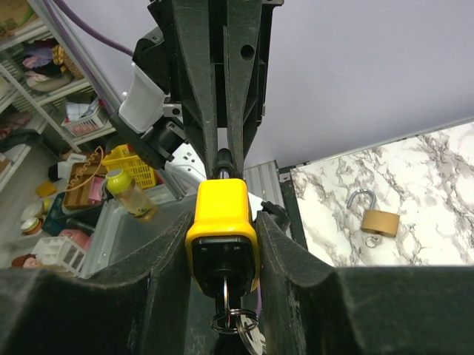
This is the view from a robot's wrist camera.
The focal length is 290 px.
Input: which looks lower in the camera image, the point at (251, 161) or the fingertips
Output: the fingertips
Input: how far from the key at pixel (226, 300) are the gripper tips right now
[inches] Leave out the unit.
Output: 1.9
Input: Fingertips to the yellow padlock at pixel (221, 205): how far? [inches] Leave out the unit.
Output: 1.0
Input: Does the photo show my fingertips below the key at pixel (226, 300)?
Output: no
